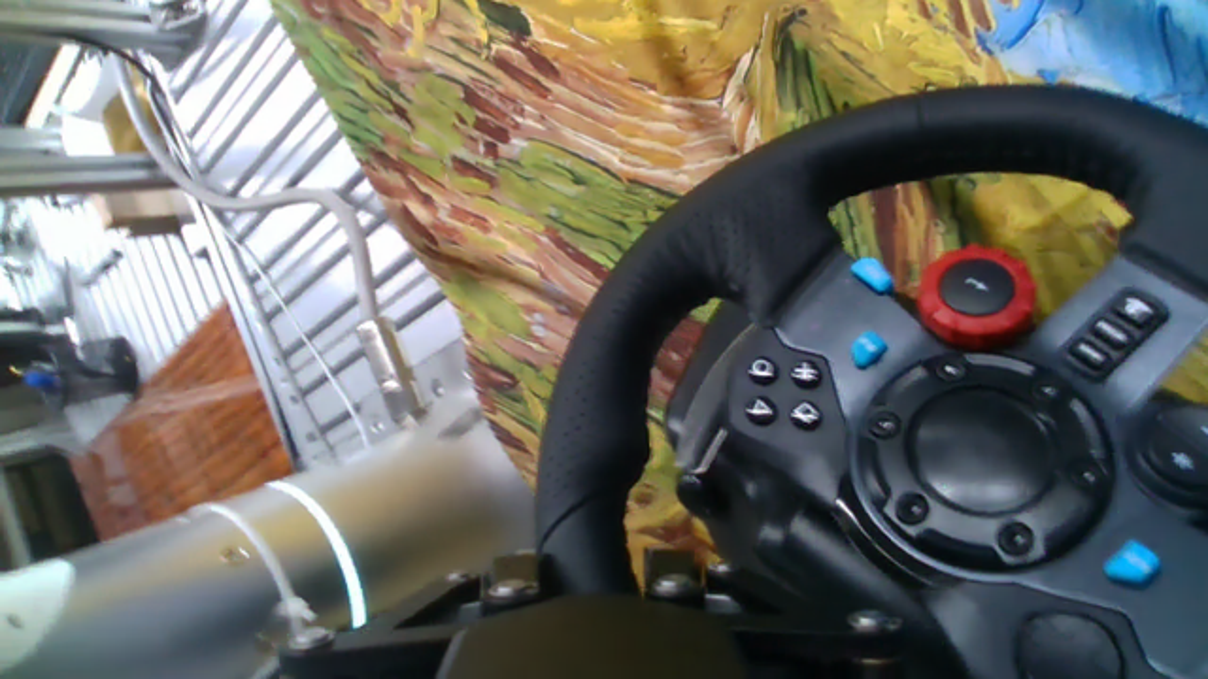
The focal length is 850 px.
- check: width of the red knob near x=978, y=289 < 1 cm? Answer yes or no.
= No.
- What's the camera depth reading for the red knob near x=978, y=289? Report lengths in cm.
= 23.5
